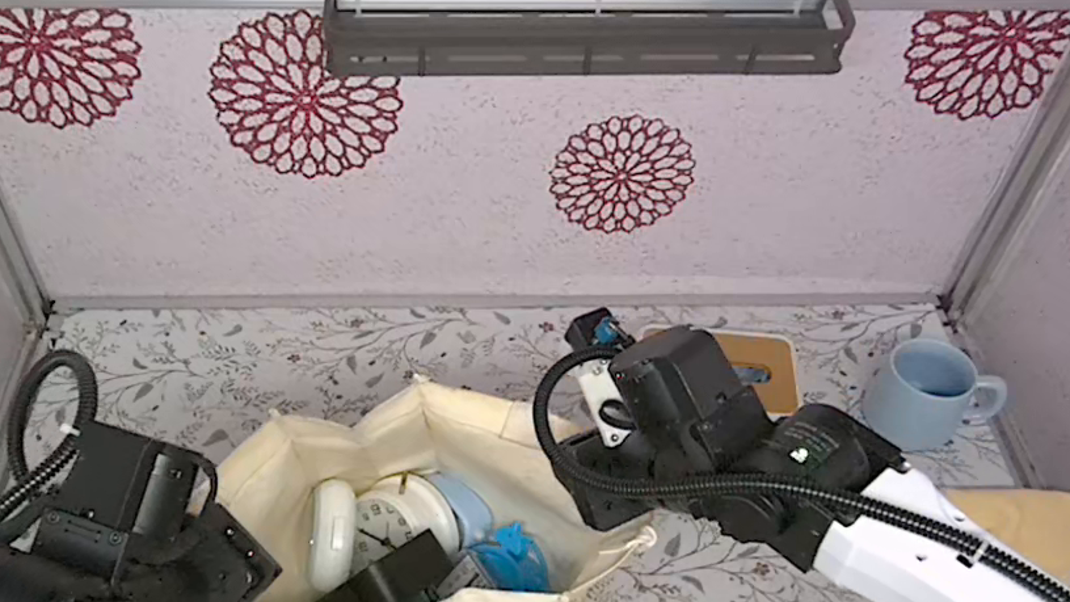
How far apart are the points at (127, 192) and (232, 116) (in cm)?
17.0
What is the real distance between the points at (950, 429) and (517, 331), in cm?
50.4
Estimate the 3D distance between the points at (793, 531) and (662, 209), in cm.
72.3
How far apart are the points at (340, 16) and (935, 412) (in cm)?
75.9
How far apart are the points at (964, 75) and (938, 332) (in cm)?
31.9
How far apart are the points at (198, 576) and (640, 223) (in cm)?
77.2
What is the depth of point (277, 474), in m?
0.78
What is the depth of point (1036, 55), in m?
1.03
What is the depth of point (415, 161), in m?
1.12
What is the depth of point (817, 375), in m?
1.16
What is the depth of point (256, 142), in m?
1.10
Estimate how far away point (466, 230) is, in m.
1.20
